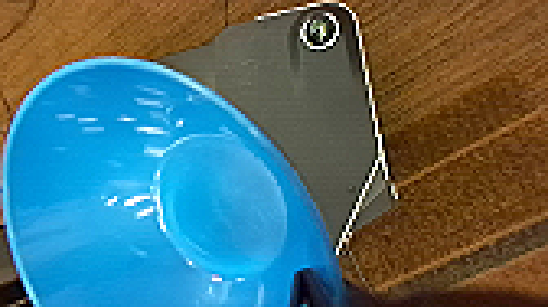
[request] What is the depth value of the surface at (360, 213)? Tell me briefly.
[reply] About 44.1 cm.
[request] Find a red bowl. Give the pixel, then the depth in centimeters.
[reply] I can't see the red bowl here.
